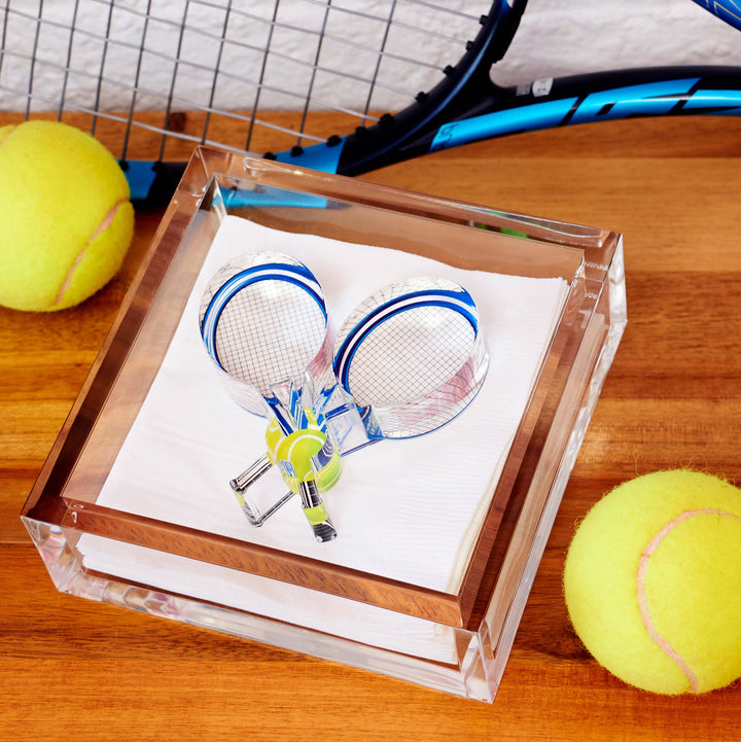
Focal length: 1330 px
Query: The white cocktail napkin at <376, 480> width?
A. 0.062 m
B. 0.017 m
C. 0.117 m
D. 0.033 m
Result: C
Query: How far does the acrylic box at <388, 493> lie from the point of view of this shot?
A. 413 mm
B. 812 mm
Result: A
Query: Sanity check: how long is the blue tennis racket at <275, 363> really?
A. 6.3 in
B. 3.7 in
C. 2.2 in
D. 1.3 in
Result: B
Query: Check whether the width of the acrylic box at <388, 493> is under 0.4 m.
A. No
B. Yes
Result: B
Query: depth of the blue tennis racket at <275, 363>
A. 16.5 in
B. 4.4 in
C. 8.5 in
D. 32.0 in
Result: A
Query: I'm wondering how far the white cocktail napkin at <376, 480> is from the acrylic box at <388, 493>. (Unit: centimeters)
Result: 0.6 cm
